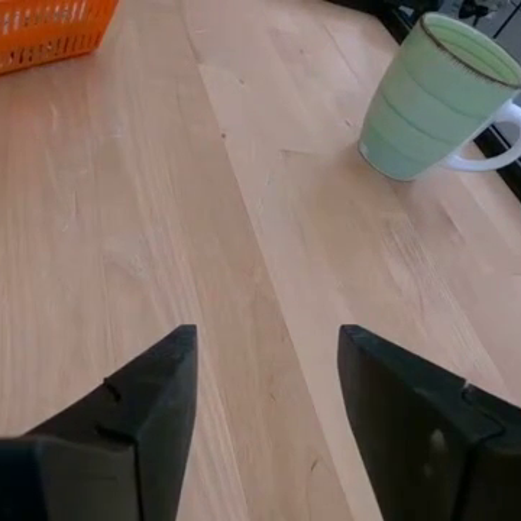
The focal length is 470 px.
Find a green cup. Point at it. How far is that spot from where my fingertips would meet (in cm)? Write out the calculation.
Where the fingertips would meet: pixel (267, 343), depth ≈ 10.9 cm
Green cup: pixel (452, 84), depth ≈ 30.9 cm
Forward = object depth − fingertip depth = 30.9 − 10.9 = 20.0 cm
Right of the fingertips ≈ 14.2 cm
Down from the fingertips ≈ -13.7 cm
Total distance = √(forward² + right² + down²) = √(20.0² + 14.2² + (-13.7)²) = 28.1 cm
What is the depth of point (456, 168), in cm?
37.4
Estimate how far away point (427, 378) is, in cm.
7.6
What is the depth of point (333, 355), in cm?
25.6
